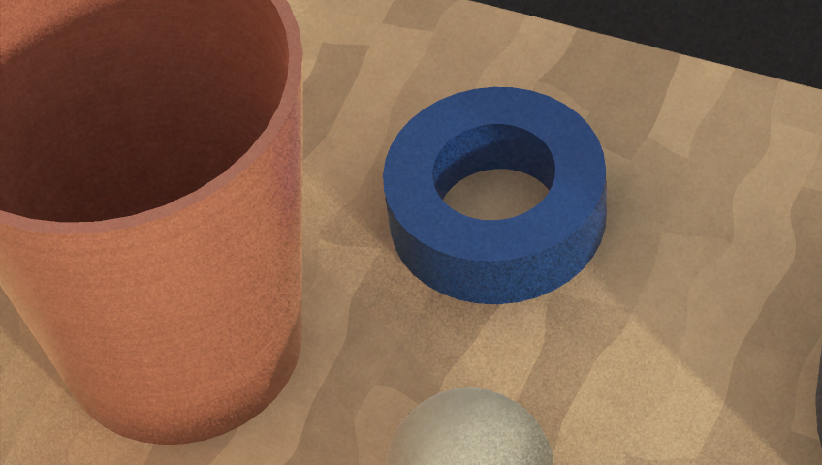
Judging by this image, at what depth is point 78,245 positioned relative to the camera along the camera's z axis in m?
0.451

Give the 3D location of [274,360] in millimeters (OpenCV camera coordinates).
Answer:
(-34, 32, 529)

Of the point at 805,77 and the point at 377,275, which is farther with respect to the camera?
the point at 805,77

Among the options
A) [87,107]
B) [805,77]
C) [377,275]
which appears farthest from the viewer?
[805,77]

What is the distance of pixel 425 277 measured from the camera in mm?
558

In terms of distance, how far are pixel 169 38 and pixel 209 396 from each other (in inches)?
3.43

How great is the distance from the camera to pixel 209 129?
53.7cm

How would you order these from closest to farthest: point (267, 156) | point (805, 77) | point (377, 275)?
1. point (267, 156)
2. point (377, 275)
3. point (805, 77)

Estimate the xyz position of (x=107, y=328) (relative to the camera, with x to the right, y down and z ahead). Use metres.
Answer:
(-0.068, 0.022, 0.484)

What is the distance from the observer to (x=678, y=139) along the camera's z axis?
1.915 ft

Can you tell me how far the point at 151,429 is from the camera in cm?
53.1

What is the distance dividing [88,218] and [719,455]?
0.559 feet

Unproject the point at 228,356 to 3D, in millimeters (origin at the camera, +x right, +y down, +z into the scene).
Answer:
(-43, 29, 508)

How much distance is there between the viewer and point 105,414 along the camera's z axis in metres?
0.532

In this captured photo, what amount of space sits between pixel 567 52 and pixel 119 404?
0.558 ft

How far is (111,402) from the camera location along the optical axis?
1.711 ft

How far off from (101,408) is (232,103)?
0.268ft

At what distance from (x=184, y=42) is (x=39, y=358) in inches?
3.84

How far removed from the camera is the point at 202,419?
0.528 m

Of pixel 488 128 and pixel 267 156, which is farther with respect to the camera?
pixel 488 128

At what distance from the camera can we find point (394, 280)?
563 mm
